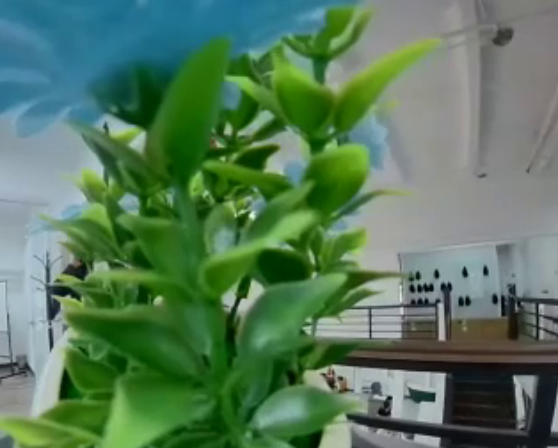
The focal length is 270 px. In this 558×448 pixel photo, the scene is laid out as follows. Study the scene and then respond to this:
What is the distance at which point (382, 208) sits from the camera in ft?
21.05

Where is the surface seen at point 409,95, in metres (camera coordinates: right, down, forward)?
(1.846, -1.812, 3.792)

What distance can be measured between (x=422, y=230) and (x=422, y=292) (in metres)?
1.69

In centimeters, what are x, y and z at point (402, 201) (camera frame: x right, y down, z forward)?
(272.6, -55.8, 619.6)

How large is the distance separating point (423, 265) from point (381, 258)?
115.3cm

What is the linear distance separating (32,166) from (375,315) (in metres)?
7.23

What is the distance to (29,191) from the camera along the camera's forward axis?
213.8 cm

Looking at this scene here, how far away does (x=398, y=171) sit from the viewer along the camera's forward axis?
5798 millimetres

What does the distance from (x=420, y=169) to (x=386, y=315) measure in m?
3.38

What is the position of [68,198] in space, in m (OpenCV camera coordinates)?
(-2.298, -0.433, 2.471)

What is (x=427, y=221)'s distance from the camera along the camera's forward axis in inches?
237.99

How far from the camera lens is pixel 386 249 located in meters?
6.62

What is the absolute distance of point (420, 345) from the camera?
0.70 meters

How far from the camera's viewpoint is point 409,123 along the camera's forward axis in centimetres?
440.9

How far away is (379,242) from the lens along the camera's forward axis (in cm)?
663.8

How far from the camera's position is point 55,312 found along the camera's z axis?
5.970 ft
